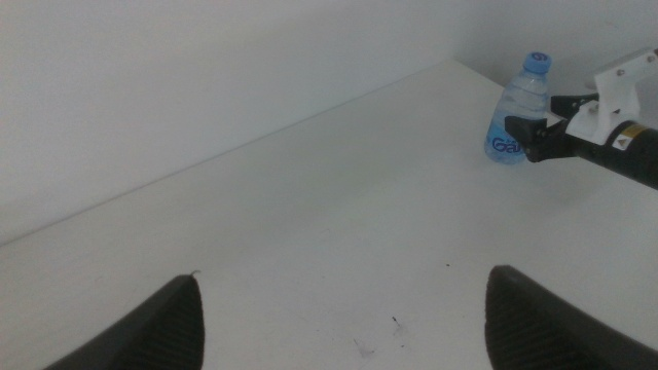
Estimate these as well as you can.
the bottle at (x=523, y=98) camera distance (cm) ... 60.0
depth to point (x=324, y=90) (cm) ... 76.4
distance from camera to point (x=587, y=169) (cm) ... 67.6
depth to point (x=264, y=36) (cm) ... 63.4
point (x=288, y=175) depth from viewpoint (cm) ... 68.9
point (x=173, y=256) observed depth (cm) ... 58.2
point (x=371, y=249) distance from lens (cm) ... 58.4
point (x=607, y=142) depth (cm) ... 51.6
